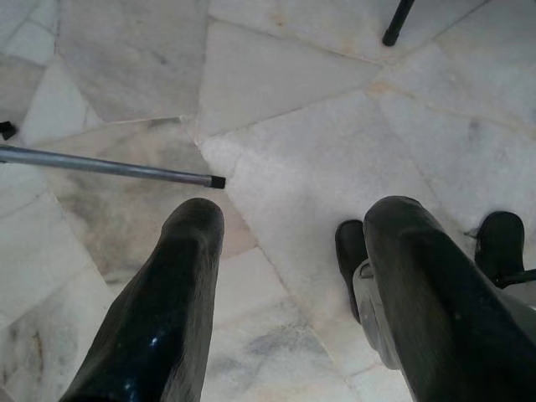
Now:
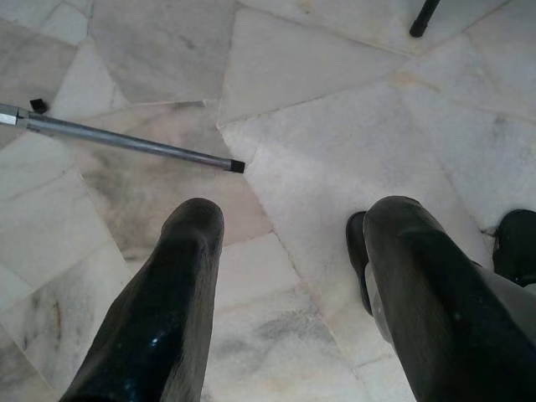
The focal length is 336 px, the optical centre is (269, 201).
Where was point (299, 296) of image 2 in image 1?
[287, 310]
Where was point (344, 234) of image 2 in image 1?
[332, 243]
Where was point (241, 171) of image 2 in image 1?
[222, 186]
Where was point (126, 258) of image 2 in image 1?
[107, 282]
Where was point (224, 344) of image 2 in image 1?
[214, 363]
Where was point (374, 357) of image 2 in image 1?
[366, 365]
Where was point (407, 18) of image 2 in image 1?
[379, 28]
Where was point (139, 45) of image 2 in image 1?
[110, 62]
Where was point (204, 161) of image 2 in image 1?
[184, 179]
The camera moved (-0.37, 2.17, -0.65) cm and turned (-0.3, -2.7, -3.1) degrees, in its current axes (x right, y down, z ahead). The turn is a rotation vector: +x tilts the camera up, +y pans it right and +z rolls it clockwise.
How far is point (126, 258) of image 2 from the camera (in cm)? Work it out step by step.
In image 1: (107, 282)
Lens distortion: small
With the camera's turn undone = (107, 282) rotated by (0.3, 2.7, 3.1) degrees = (122, 270)
Parallax in y = 270 − 258 = 12 px
Pixels from centre = 270 − 201 = 69 px
Depth = (focal length × move down − pixels from centre × move ahead) / parallax = (336 × 2.17 − 69 × (-0.65)) / 12 = (729.12 − (-44.85)) / 12 = 773.97 / 12 = 64.5 cm
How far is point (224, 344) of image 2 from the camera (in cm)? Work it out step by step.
In image 1: (214, 363)
Lens distortion: small
With the camera's turn undone = (214, 363) rotated by (0.3, 2.7, 3.1) degrees = (222, 357)
Parallax in y = 357 − 344 = 13 px
Pixels from centre = 357 − 201 = 156 px
Depth = (focal length × move down − pixels from centre × move ahead) / parallax = (336 × 2.17 − 156 × (-0.65)) / 13 = (729.12 − (-101.4)) / 13 = 830.52 / 13 = 63.9 cm
